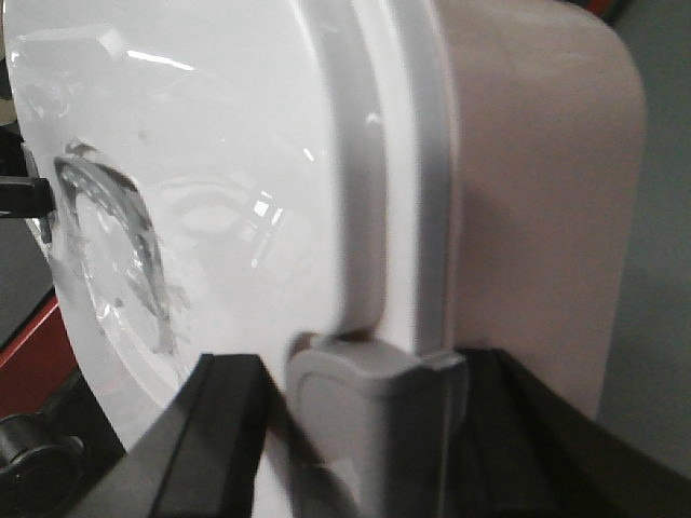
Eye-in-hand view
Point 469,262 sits 4 inches from the camera.
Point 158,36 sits 5 inches from the camera.
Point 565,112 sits 4 inches from the camera.
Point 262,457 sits 5 inches from the camera.
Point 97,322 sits 10 inches from the camera.
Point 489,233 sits 4 inches from the camera.
